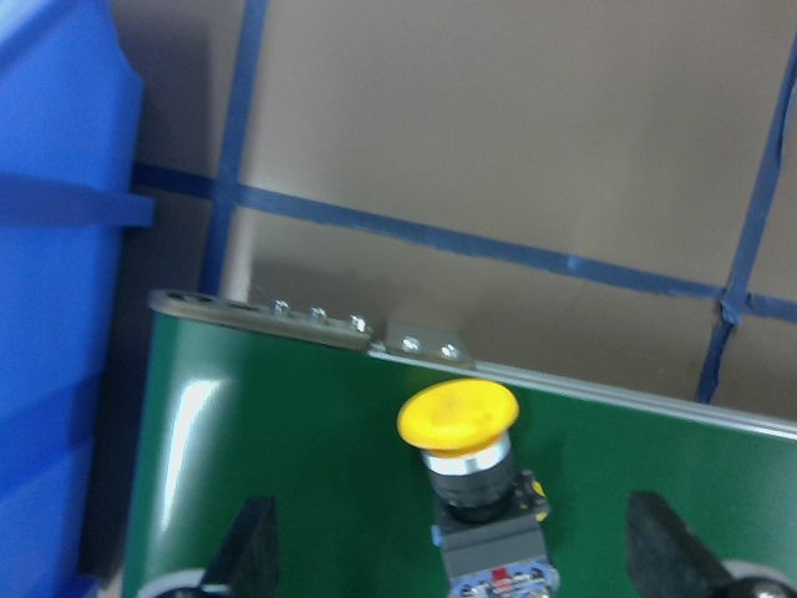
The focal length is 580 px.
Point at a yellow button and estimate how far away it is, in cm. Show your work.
Pixel: (457, 416)
Edges: (398, 431), (515, 402)
Span in the image = √((515 − 398)² + (431 − 402)²) = 121 px
Physical span ≈ 4.3 cm
Distance from the camera = focal length × physical span / span in the image = 580 × 4.3 / 121 = 20.6 cm
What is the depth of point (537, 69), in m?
0.264
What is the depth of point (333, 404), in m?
0.207
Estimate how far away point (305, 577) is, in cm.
21.4
